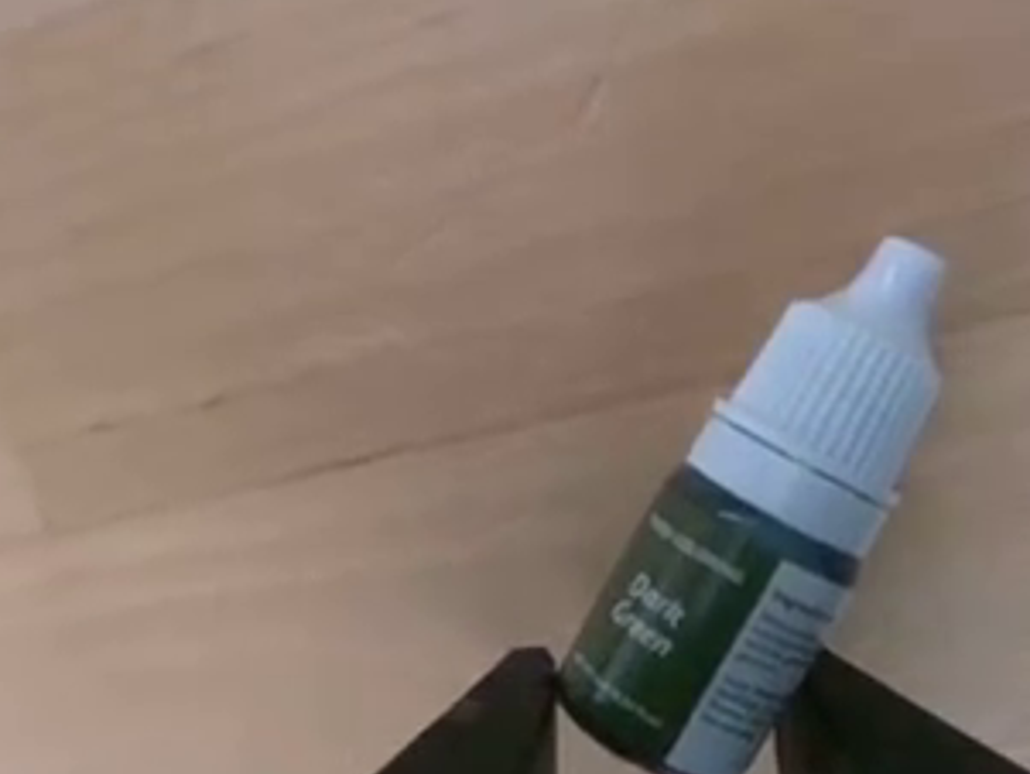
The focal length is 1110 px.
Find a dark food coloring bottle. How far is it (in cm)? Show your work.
Position in the image: (699, 642)
Endpoints: (633, 758), (920, 247)
Span in the image = √((920 − 633)² + (758 − 247)²) = 586 px
True span ≈ 5.1 cm
Depth = focal length × true span ÷ span in the image = 1110 × 5.1 ÷ 586 = 9.7 cm
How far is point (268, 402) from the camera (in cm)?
11.2
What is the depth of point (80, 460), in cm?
11.5
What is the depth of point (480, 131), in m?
0.102
